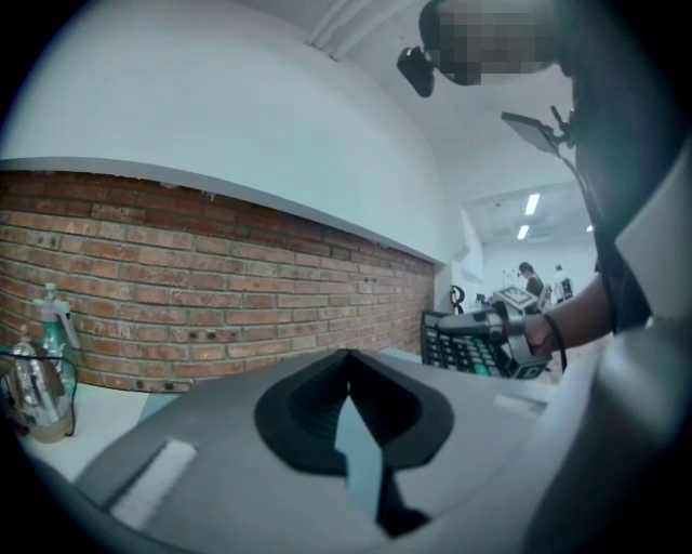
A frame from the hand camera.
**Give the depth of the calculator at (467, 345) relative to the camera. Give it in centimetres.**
22.3 cm.

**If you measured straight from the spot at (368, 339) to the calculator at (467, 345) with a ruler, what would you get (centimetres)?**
71.6 cm.

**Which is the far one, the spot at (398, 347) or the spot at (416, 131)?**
The spot at (416, 131).

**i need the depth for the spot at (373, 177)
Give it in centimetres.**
79.2 cm.

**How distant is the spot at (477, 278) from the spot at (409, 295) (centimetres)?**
373.3 cm.

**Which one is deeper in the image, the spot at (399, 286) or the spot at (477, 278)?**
The spot at (477, 278).

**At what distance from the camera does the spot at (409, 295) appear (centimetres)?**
123.5 cm.

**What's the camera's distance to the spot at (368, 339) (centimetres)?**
88.7 cm.

